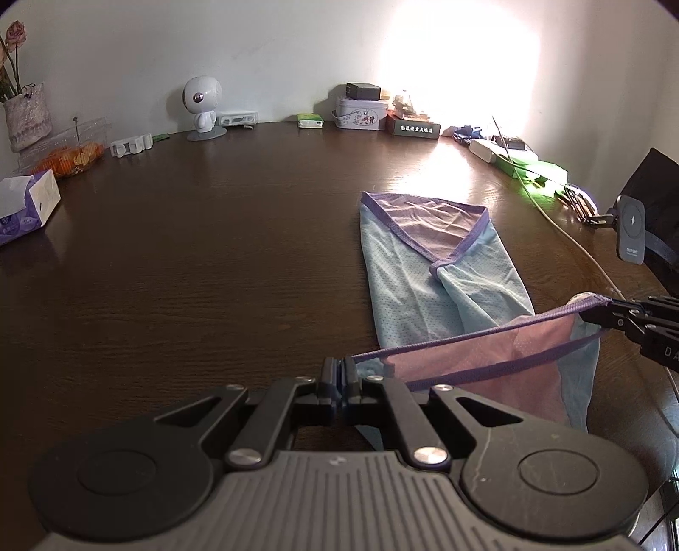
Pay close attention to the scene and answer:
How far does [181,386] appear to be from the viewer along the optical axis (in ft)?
0.614

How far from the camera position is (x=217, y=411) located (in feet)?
0.250

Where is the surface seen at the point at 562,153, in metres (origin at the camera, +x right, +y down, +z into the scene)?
(0.682, -0.410, 0.729)

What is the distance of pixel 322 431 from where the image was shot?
6.86 inches

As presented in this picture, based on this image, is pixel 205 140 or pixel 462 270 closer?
pixel 462 270

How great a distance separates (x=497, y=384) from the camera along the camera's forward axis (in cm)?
17.5

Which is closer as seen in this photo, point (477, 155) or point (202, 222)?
point (202, 222)

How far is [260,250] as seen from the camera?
0.293 metres

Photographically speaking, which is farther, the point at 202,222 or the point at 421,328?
the point at 202,222

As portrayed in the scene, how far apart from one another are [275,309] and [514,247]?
0.905ft

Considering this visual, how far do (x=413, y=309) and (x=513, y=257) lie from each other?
0.161m

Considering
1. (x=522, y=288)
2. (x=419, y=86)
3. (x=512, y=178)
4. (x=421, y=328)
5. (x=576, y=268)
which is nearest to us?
(x=421, y=328)

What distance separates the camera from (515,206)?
409 mm

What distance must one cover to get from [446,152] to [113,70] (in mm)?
776

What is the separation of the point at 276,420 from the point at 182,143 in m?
0.637

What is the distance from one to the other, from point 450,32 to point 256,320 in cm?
73.9

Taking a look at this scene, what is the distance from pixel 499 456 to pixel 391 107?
2.325 ft

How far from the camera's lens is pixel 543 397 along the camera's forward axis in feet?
0.565

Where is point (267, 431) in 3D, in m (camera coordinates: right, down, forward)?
(-0.017, 0.034, 0.068)

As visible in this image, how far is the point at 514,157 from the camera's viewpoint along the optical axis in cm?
49.9

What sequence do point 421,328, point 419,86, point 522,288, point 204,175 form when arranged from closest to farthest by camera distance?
point 421,328 < point 522,288 < point 204,175 < point 419,86

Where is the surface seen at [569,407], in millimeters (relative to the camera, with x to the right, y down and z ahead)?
(167, 87, 173)

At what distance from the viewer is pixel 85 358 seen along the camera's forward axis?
0.189m
